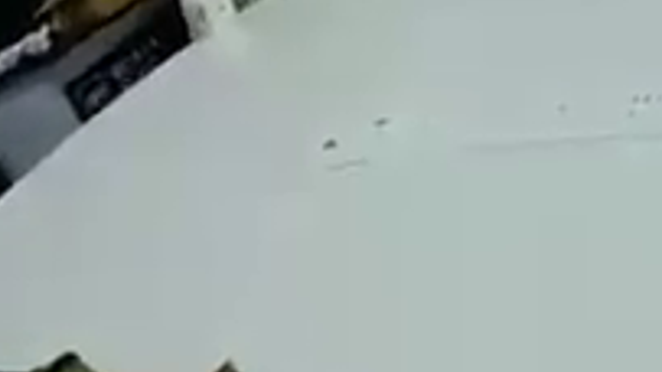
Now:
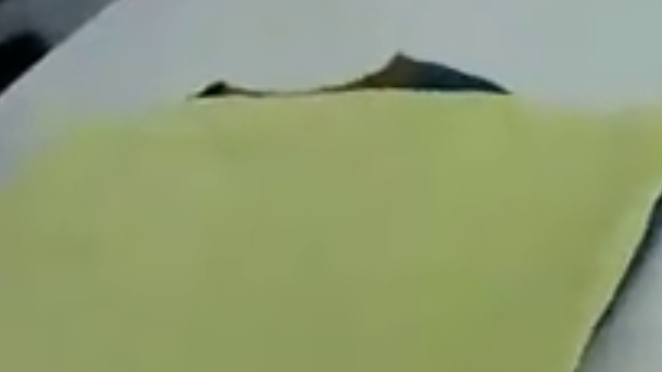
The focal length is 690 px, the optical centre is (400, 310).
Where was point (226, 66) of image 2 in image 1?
[88, 316]
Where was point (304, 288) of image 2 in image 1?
out of view
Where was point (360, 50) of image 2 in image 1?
[211, 320]
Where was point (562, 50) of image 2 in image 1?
[424, 352]
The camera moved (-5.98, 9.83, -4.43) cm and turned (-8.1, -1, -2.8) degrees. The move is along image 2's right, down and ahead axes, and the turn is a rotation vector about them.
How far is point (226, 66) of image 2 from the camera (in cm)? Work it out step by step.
In image 1: (88, 316)
Lens distortion: too large to triangulate
Depth ≈ 41.1 cm
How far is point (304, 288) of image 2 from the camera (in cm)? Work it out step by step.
In image 1: out of view, so can't triangulate
Depth ≈ 21.8 cm
